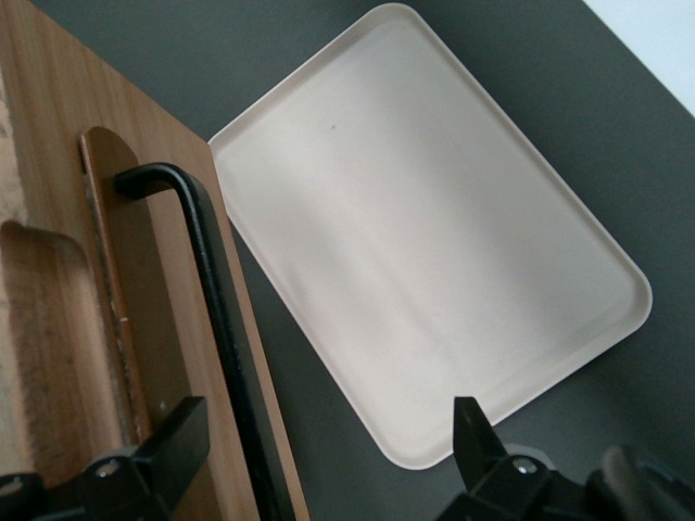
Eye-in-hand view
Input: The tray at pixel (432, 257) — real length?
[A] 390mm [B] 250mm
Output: [A]
